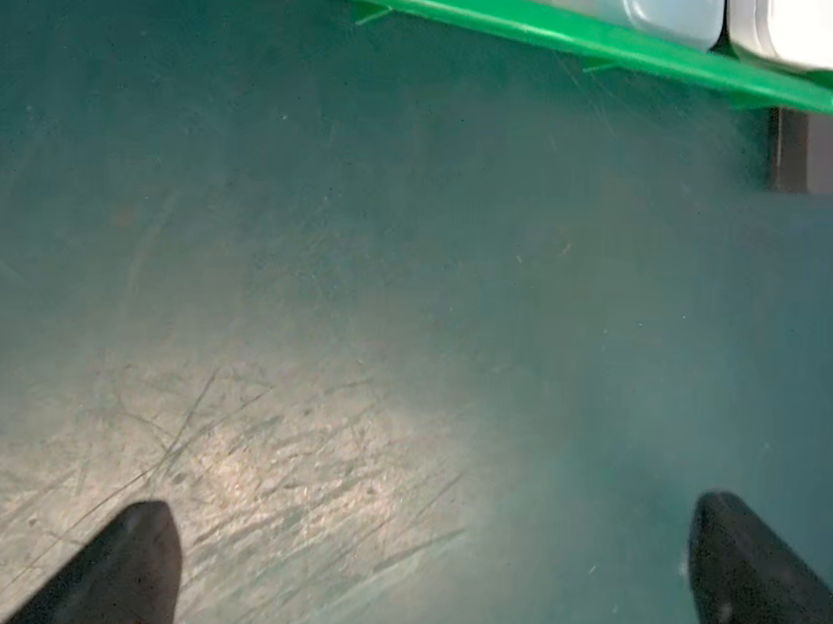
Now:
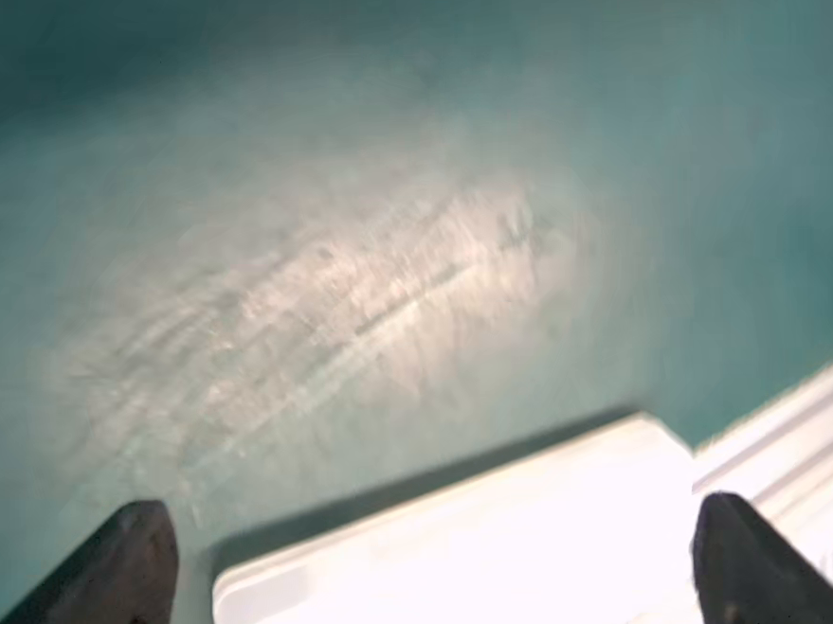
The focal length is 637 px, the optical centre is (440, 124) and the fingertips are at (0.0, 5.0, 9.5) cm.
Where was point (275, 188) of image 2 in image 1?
[356, 427]
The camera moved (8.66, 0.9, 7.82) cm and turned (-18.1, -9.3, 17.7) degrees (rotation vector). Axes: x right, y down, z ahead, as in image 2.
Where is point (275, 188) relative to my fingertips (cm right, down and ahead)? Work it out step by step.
Match in image 1: (356, 427)
Lens distortion: small
With the camera's turn undone = (356, 427) rotated by (18.1, 9.3, -17.7) degrees = (520, 203)
Shift in x = 520 - 275 = 245 px
Pixels from centre = 520 - 440 = 80 px
Depth = (focal length * move right - pixels from centre * move ahead) / shift = (637 * 8.66 - 80 * 7.82) / 245 = (5516.42 - 625.6) / 245 = 4890.82 / 245 = 20.0 cm
Right of the camera = (x - centre x) * depth / focal length = (275 - 440) * 20.0 / 637 = -5.2 cm
Down from the camera = (y - centre y) * depth / focal length = (188 - 124) * 20.0 / 637 = 2.0 cm
Offset = (right, down, depth) - fingertips = (-5.2, 2.0, 20.0) - (0.0, 5.0, 9.5) = (-5.2, -3.0, 10.5) cm
Is that point where the fingertips would close? no
